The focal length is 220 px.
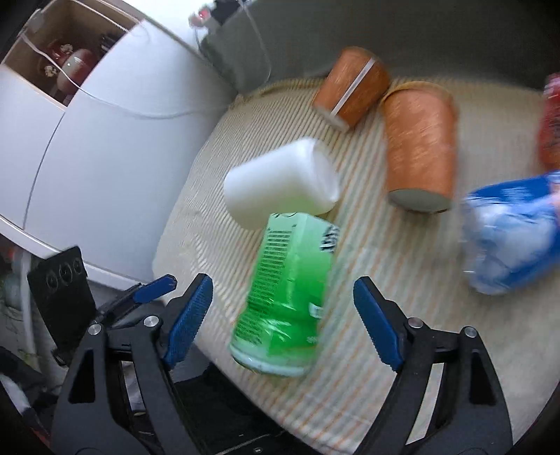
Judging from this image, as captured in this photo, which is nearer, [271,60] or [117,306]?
[117,306]

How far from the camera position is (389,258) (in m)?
0.150

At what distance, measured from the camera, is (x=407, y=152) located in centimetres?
11.7

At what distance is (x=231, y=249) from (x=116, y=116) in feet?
1.444

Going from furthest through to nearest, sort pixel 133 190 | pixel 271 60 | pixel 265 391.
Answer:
pixel 133 190, pixel 271 60, pixel 265 391

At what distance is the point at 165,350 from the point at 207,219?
292mm

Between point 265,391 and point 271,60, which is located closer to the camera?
point 265,391

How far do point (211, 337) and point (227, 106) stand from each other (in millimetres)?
560

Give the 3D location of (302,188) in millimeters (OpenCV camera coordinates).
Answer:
(16, -26, 162)

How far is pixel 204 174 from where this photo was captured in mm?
421

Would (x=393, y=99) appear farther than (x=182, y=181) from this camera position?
No

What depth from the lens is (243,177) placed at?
19.0cm

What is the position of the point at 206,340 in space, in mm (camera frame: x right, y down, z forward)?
(-95, 150, 232)

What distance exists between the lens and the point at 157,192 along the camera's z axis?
1.577ft

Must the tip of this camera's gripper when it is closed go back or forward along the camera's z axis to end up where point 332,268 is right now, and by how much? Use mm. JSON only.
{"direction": "forward", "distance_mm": 48}

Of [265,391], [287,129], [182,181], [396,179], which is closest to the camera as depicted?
[396,179]

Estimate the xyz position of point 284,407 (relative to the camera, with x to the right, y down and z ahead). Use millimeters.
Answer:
(3, 166, 140)

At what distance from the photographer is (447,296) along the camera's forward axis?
0.362 feet

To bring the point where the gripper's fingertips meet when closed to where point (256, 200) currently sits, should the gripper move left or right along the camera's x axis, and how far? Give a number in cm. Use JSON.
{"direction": "left", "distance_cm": 2.3}

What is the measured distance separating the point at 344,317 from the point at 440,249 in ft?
0.297

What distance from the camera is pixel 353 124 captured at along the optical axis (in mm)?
209

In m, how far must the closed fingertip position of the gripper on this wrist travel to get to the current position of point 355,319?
0.070

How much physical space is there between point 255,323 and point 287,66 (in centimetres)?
42.9

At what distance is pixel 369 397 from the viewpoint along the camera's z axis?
10.9cm

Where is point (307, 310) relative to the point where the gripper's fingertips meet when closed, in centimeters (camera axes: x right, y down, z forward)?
(1.6, 2.2, 0.4)

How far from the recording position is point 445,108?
0.338 feet

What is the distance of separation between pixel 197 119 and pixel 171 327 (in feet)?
1.832
